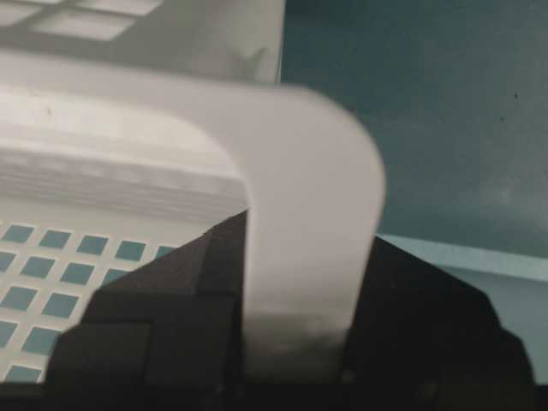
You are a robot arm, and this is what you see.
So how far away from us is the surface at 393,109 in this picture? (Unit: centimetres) 20.8
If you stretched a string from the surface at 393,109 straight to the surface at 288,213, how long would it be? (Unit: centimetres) 13.9
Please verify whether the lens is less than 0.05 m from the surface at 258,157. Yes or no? no
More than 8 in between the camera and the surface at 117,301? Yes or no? no
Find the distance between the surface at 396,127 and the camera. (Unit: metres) 0.212
